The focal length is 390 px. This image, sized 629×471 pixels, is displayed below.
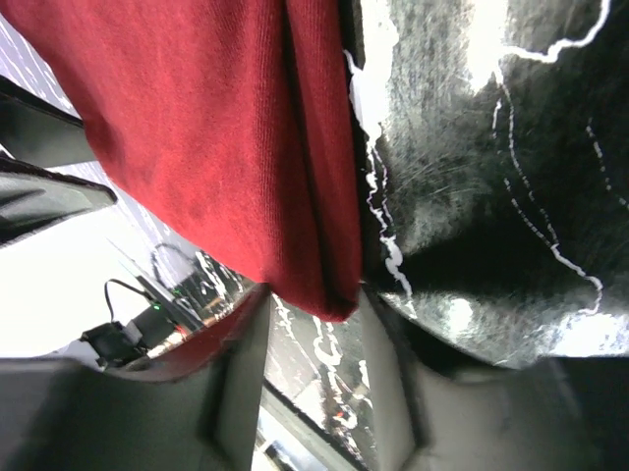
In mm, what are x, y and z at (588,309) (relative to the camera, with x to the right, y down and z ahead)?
(62, 16, 88)

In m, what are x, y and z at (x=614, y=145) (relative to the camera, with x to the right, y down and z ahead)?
(0.050, -0.016, 0.065)

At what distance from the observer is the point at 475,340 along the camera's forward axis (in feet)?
0.406

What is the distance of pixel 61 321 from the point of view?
2.736 feet

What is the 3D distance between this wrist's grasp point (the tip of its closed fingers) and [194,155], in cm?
7.2

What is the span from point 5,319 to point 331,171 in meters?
0.905

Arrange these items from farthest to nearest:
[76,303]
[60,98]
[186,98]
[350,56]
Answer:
[76,303], [60,98], [186,98], [350,56]

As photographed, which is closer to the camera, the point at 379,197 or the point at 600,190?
the point at 600,190

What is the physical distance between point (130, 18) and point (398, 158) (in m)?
0.108

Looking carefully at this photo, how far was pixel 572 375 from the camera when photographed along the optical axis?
0.107ft

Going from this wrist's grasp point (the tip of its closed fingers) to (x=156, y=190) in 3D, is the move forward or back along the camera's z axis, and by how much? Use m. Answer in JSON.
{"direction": "forward", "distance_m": 0.057}

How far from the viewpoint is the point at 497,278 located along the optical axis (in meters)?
0.101

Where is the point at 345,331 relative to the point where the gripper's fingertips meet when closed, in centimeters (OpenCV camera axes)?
(1.5, 2.7, 4.5)

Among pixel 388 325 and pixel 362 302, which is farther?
pixel 362 302

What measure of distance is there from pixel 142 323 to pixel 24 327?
370 millimetres

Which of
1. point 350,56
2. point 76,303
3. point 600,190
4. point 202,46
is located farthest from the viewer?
point 76,303

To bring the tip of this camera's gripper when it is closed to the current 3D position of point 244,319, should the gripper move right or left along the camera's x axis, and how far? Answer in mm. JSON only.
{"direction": "left", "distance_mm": 18}

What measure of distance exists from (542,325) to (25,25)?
0.872ft

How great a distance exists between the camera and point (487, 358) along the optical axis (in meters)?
0.125

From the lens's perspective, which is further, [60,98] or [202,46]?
[60,98]

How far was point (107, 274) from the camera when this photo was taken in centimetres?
88.0

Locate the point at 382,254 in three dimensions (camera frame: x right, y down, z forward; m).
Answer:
(0.022, 0.005, 0.131)

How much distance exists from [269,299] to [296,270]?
0.014 meters

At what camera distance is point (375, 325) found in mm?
109

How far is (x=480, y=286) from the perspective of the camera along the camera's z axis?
0.353ft

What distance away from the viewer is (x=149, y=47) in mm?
135

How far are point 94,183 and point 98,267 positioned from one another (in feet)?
2.408
